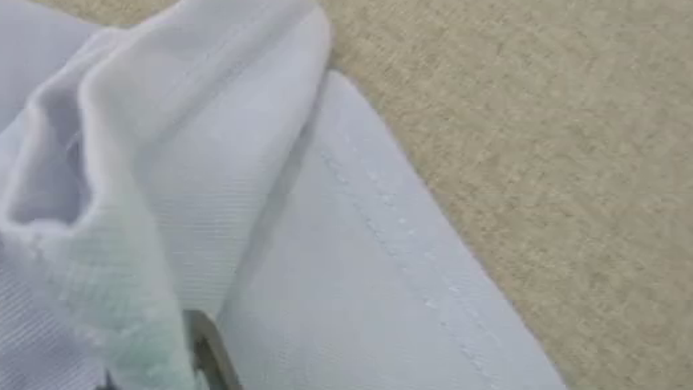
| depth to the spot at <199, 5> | 15.1 cm |
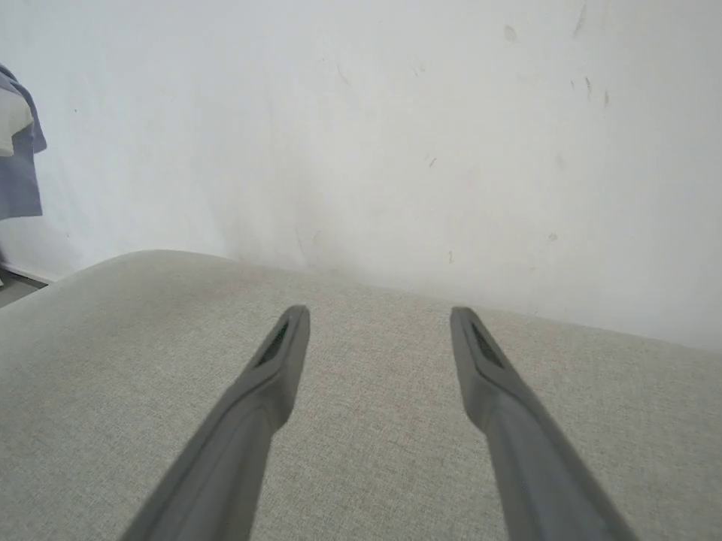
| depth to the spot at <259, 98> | 54.0 cm |
